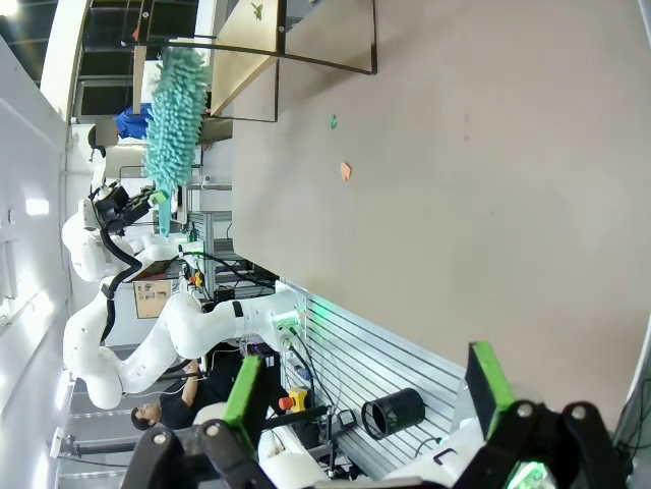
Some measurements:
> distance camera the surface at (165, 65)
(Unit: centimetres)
I'd say 52.1 cm.
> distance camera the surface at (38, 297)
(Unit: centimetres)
I'd say 372.7 cm.
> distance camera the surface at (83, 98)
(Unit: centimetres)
I'd say 449.6 cm.
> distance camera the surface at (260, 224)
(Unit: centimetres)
I'd say 98.0 cm.
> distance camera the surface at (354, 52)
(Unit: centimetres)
I'd say 54.4 cm.
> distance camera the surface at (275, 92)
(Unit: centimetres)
I'd say 83.7 cm.
